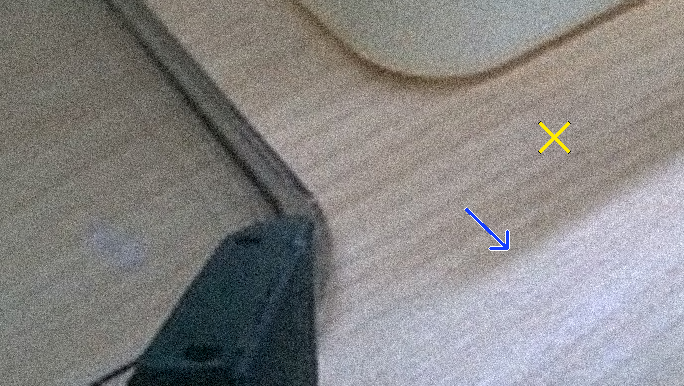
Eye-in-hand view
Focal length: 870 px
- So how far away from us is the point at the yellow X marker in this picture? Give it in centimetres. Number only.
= 17.2
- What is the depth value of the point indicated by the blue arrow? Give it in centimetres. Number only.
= 15.4
